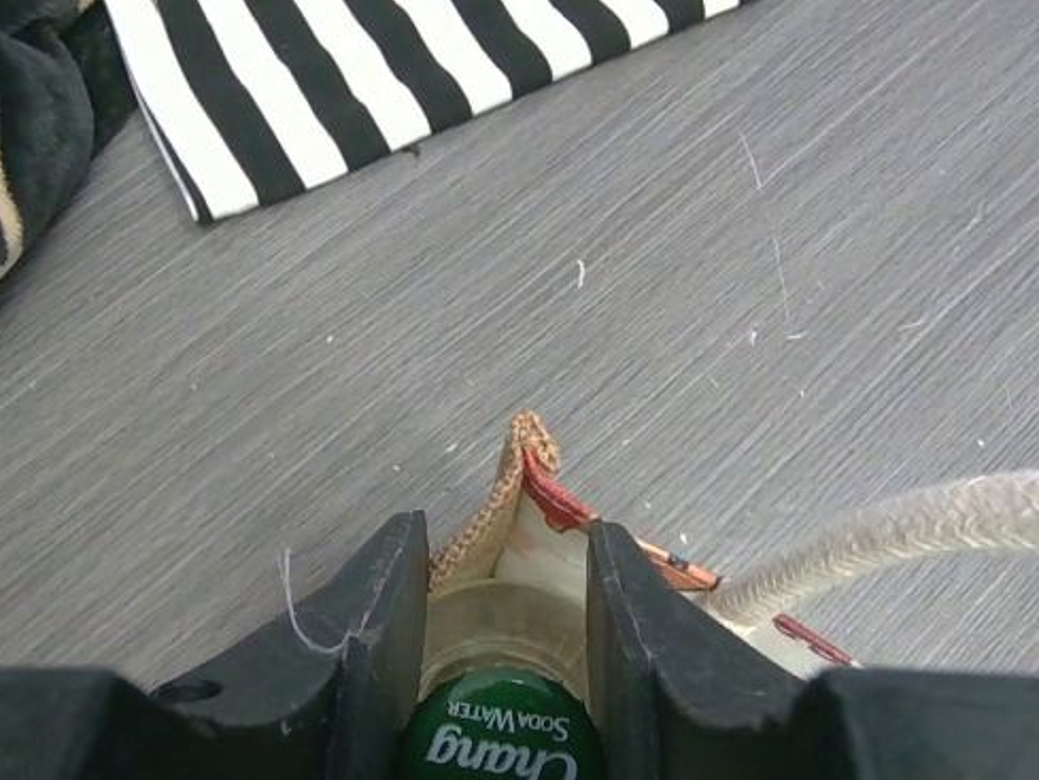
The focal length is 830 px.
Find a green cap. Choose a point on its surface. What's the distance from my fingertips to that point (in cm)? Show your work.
Where the fingertips would meet: at (499, 540), depth ≈ 14.9 cm
Green cap: at (500, 749), depth ≈ 10.2 cm
Ahead = object depth − fingertip depth = 10.2 − 14.9 = -4.7 cm
Right of the fingertips ≈ 0.1 cm
Down from the fingertips ≈ 2.0 cm
Distance = √(ahead² + right² + down²) = √((-4.7)² + 0.1² + 2.0²) = 5.1 cm
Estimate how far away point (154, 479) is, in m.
0.301
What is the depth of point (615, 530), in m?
0.140
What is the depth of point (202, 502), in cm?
30.0
